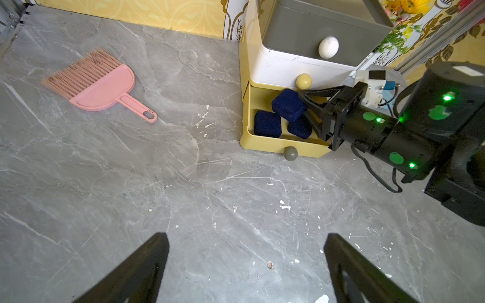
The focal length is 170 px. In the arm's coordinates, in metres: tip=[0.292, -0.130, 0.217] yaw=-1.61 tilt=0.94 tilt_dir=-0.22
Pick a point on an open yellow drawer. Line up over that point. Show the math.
Open yellow drawer: at (262, 144)
Going straight down, the gripper lands at: (212, 237)
Gap right in the picture ≈ 0.085 m
Gap up in the picture ≈ 0.157 m
Picture right, in the arm's axes = (cos(yaw), sin(yaw)) = (cos(-1.61), sin(-1.61)) = (-0.039, -0.999)
Picture up, in the arm's axes = (-sin(yaw), cos(yaw)) = (0.999, -0.039)
Move = gap right × picture right + gap up × picture up = 0.085 × (-0.039, -0.999) + 0.157 × (0.999, -0.039) = (0.154, -0.091) m
Target = tip + move = (0.292, -0.130) + (0.154, -0.091) = (0.446, -0.221) m
Length of the move = √(0.154² + (-0.091)²) = 0.179 m
Lined up before the move (within 0.02 m)? 0.179 ≥ 0.02, so no
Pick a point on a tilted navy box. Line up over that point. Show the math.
Tilted navy box: at (285, 102)
Going straight down, the gripper lands at: (212, 237)
Gap right in the picture ≈ 0.125 m
Gap up in the picture ≈ 0.233 m
Picture right, in the arm's axes = (cos(yaw), sin(yaw)) = (cos(-1.61), sin(-1.61)) = (-0.039, -0.999)
Picture up, in the arm's axes = (-sin(yaw), cos(yaw)) = (0.999, -0.039)
Move = gap right × picture right + gap up × picture up = 0.125 × (-0.039, -0.999) + 0.233 × (0.999, -0.039) = (0.228, -0.134) m
Target = tip + move = (0.292, -0.130) + (0.228, -0.134) = (0.520, -0.264) m
Length of the move = √(0.228² + (-0.134)²) = 0.264 m
Lined up before the move (within 0.02 m)? 0.264 ≥ 0.02, so no
